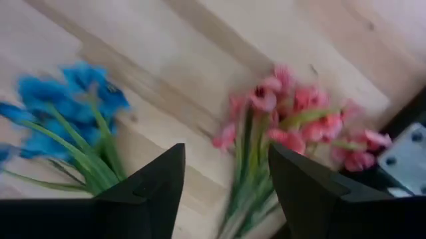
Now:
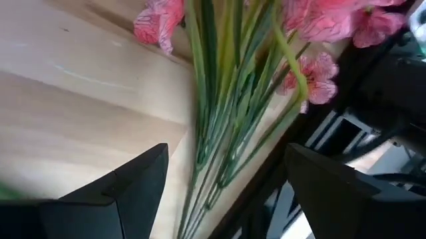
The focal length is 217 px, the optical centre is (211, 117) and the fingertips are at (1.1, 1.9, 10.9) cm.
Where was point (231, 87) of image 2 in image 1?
[254, 175]
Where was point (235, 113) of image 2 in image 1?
[255, 190]
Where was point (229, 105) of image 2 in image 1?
[252, 184]
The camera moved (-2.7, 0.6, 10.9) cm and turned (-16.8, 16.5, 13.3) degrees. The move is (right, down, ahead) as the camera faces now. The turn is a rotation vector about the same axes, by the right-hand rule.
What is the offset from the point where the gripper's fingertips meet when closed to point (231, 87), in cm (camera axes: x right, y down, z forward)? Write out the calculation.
Match in image 1: (254, 175)
Lens distortion: small
Corrected for the turn = (254, 175) rotated by (16.8, -16.5, -13.3) degrees = (195, 106)
Shift in x = 195 - 231 = -36 px
Pixels from centre = 195 - 211 = -16 px
Depth = (focal length · move right - pixels from centre · move ahead) / shift = (217 · (-2.7) - (-16) · 10.9) / (-36) = (-585.9 - (-174.4)) / (-36) = -411.5 / (-36) = 11.4 cm
Right of the camera = (x - centre x) · depth / focal length = (231 - 211) · 11.4 / 217 = 1.1 cm
Down from the camera = (y - centre y) · depth / focal length = (87 - 117) · 11.4 / 217 = -1.6 cm
From the fingertips = (right, down, depth) - fingertips = (1.1, -1.6, 11.4) - (1.1, 1.9, 10.9) = (0.0, -3.5, 0.5) cm
Would closing now pinch that exact spot? no
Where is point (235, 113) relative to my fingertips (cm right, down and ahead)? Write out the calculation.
Match in image 1: (255, 190)
Lens distortion: small
Corrected for the turn = (255, 190) rotated by (16.8, -16.5, -13.3) degrees = (199, 119)
Shift in x = 199 - 235 = -36 px
Pixels from centre = 199 - 211 = -12 px
Depth = (focal length · move right - pixels from centre · move ahead) / shift = (217 · (-2.7) - (-12) · 10.9) / (-36) = (-585.9 - (-130.8)) / (-36) = -455.1 / (-36) = 12.6 cm
Right of the camera = (x - centre x) · depth / focal length = (235 - 211) · 12.6 / 217 = 1.4 cm
Down from the camera = (y - centre y) · depth / focal length = (113 - 117) · 12.6 / 217 = -0.2 cm
From the fingertips = (right, down, depth) - fingertips = (1.4, -0.2, 12.6) - (1.1, 1.9, 10.9) = (0.3, -2.1, 1.7) cm
Would closing now pinch that exact spot? no
